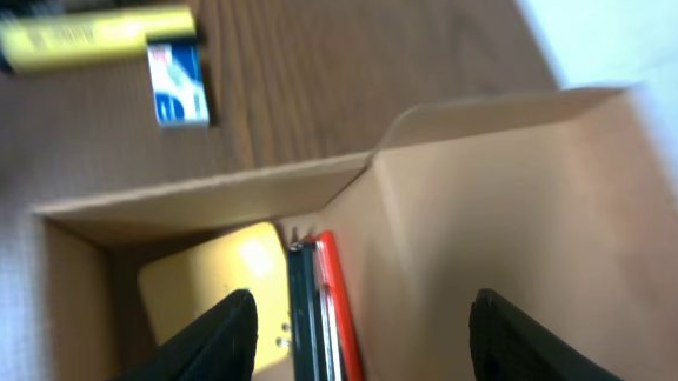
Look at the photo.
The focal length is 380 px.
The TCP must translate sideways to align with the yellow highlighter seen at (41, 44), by 19.0 centimetres left.
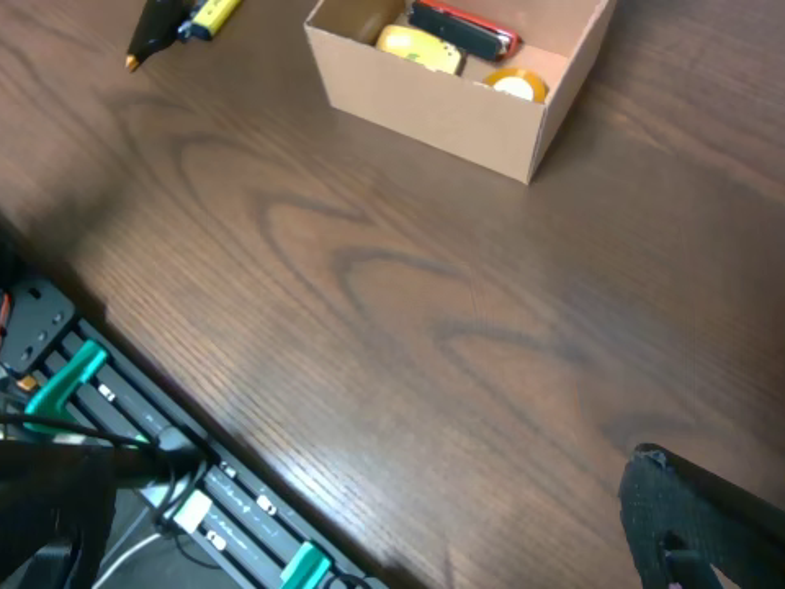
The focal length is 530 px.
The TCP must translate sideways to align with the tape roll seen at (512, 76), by 12.4 centimetres right.
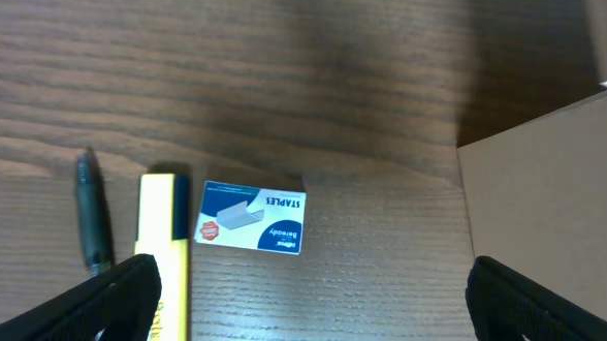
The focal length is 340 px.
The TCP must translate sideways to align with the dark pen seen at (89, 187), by 11.3 centimetres left.
